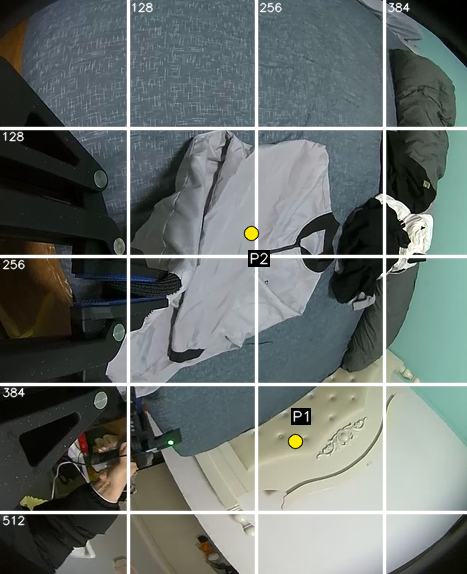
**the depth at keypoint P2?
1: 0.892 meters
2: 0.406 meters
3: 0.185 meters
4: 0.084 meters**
2

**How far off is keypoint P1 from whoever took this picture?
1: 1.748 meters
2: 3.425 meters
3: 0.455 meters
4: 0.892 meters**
4

